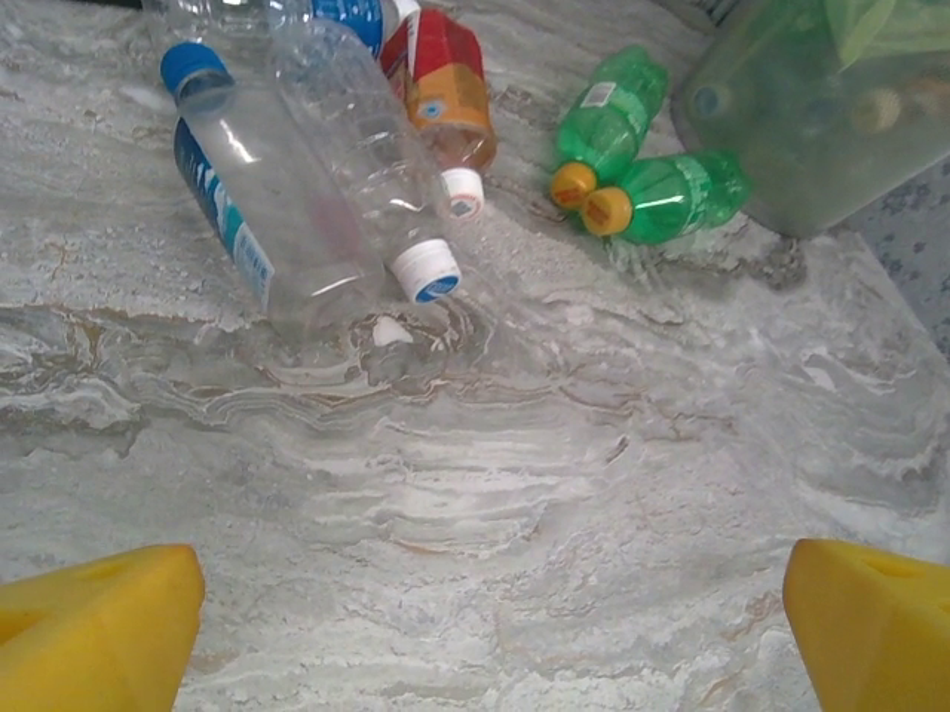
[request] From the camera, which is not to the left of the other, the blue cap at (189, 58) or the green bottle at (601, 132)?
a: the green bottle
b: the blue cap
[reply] a: the green bottle
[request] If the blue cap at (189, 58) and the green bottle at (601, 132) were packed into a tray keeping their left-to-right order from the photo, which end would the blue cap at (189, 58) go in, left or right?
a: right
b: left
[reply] b: left
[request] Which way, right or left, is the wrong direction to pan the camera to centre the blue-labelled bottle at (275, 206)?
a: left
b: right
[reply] b: right
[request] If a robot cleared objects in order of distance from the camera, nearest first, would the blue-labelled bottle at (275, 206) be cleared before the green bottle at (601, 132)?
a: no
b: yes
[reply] b: yes
